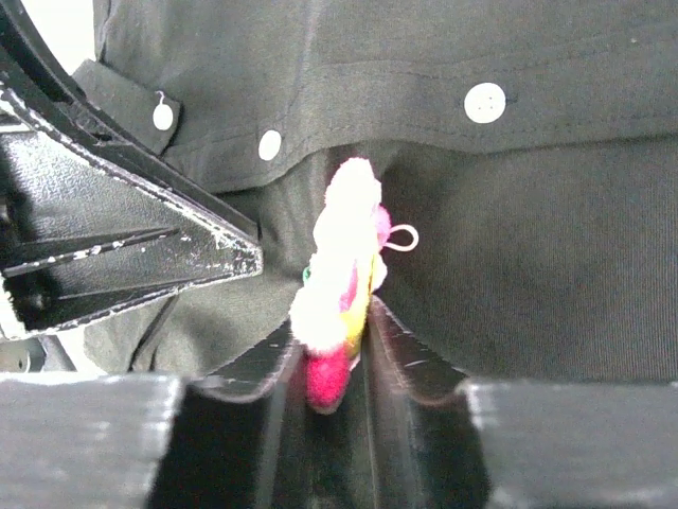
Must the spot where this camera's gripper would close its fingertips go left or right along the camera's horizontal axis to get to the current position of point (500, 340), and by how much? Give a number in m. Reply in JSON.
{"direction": "right", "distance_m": 0.050}

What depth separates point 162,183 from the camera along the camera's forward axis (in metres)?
0.139

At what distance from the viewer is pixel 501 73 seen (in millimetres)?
124

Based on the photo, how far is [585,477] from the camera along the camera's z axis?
0.030 metres

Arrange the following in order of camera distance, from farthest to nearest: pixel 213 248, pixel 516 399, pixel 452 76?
pixel 213 248
pixel 452 76
pixel 516 399

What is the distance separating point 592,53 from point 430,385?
0.102 metres

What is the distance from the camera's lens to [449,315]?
5.37 inches

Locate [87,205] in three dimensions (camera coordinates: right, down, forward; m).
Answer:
(-0.081, -0.016, 0.130)

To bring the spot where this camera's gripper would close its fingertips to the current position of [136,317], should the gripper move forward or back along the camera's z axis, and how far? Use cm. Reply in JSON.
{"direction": "forward", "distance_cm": 6.5}

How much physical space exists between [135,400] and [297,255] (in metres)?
0.128

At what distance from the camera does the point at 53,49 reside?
0.259 m

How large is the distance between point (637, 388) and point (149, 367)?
0.224 metres

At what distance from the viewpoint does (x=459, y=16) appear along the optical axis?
0.130 meters

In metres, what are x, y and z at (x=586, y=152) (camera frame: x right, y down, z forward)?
(0.068, -0.029, 0.115)

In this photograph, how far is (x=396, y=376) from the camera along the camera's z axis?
77mm

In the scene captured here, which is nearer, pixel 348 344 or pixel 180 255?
pixel 348 344

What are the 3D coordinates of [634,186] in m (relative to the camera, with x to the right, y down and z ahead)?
(0.078, -0.019, 0.110)

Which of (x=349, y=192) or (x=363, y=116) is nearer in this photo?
(x=349, y=192)

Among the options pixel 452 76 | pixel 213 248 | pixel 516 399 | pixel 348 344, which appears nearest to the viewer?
pixel 516 399

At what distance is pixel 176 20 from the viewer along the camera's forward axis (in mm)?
199

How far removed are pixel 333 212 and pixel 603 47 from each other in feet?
0.280

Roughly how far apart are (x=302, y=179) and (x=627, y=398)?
0.452ft

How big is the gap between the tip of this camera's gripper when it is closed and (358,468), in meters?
0.062

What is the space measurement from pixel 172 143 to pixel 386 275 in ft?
0.433

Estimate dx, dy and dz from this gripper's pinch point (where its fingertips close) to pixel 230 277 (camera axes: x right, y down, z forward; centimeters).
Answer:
(-4.2, -0.9, 0.9)

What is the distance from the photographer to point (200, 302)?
0.637ft
